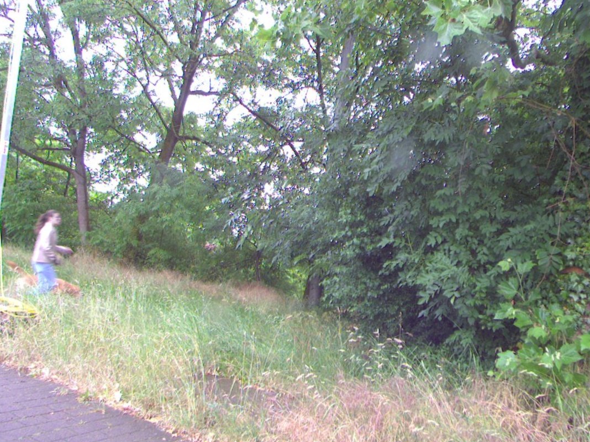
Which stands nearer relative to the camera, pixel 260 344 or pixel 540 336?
pixel 540 336

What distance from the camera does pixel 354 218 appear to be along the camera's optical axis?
5237mm

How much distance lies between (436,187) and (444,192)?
0.23 m

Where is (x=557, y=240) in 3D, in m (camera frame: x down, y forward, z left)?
(0.15, 4.26, -2.13)

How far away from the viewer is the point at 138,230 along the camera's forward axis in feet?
52.9

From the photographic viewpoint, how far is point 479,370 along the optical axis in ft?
14.3

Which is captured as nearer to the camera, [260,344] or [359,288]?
[359,288]

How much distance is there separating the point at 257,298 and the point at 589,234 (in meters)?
10.7

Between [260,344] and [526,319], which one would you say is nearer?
[526,319]

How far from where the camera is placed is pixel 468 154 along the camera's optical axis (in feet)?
13.4

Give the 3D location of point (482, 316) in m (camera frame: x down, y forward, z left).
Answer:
(0.77, 4.44, -1.58)

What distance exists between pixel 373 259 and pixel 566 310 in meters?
2.12

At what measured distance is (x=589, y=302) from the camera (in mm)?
3945

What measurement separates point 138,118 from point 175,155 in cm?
187

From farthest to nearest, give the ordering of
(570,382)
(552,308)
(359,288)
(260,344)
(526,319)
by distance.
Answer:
(260,344) > (359,288) > (552,308) > (526,319) > (570,382)

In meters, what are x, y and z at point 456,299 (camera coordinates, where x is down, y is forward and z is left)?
(0.61, 4.27, -1.30)

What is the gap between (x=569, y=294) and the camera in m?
4.03

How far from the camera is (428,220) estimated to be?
4608 millimetres

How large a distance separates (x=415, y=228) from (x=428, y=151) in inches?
28.2

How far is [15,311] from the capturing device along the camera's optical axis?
5.81 m

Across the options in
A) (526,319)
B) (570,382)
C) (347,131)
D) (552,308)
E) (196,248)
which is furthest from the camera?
(196,248)

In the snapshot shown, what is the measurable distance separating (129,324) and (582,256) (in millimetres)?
5094

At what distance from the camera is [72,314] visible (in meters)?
6.76
